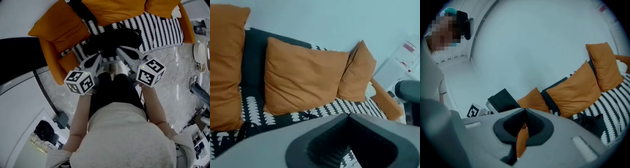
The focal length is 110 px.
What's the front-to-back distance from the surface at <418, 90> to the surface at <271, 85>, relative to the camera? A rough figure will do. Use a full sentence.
From the camera, the surface at <271, 85> is more distant than the surface at <418, 90> by 442 mm.

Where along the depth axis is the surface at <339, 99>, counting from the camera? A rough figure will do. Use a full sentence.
Along the camera's viewing axis, the surface at <339, 99> is 876 mm out.

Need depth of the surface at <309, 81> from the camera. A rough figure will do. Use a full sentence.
The surface at <309, 81> appears at a camera distance of 588 mm.

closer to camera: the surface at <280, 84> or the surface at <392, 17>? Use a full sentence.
Between the surface at <280, 84> and the surface at <392, 17>, the one that comes first in depth is the surface at <280, 84>.

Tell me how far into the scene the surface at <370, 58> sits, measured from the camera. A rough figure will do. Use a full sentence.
Relative to the camera, the surface at <370, 58> sits at a depth of 882 mm.

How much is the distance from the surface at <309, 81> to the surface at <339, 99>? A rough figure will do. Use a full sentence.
Between the surface at <309, 81> and the surface at <339, 99>, the distance is 389 mm.

